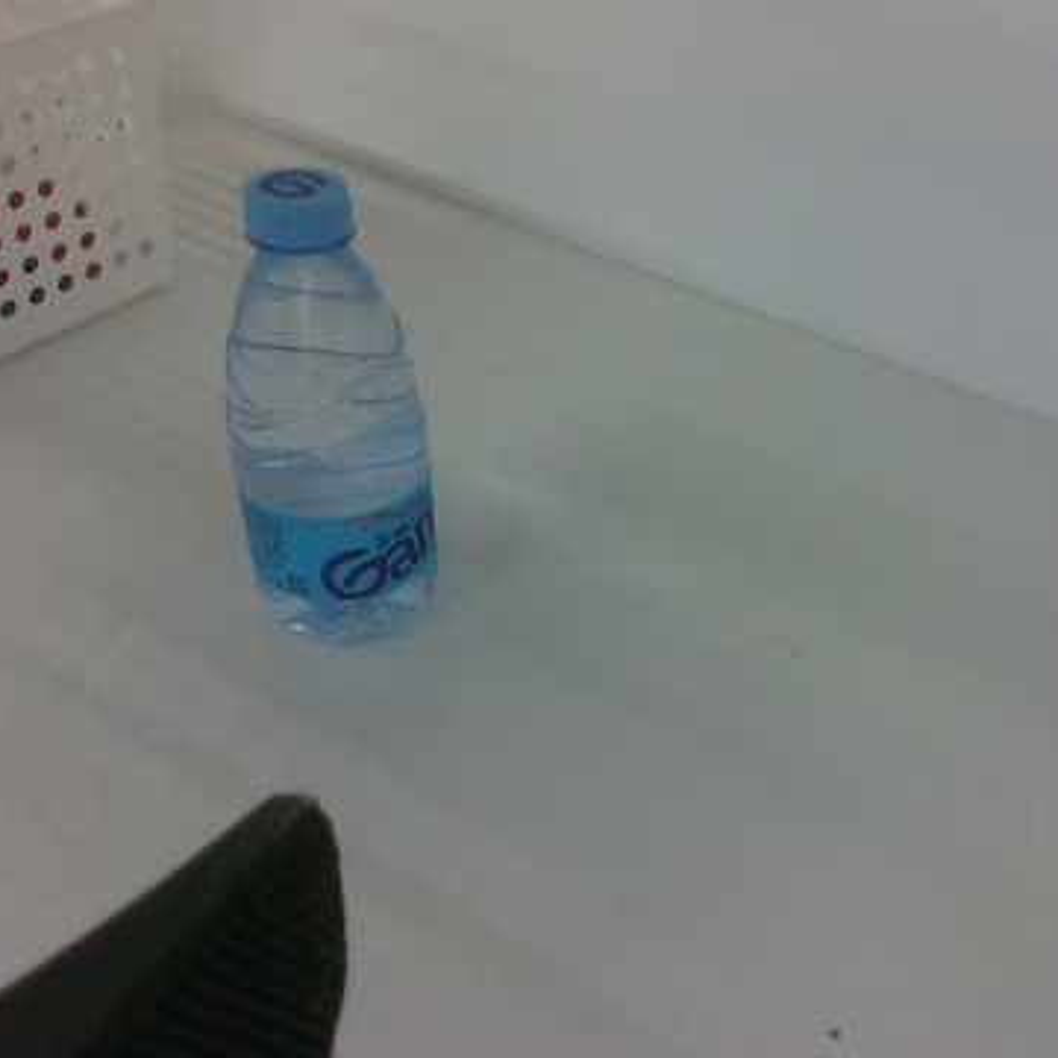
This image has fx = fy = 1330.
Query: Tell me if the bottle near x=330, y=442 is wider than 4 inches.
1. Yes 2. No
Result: 2
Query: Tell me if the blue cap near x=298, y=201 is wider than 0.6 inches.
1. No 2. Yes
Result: 2
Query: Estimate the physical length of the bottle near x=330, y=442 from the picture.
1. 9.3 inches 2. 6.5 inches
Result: 2
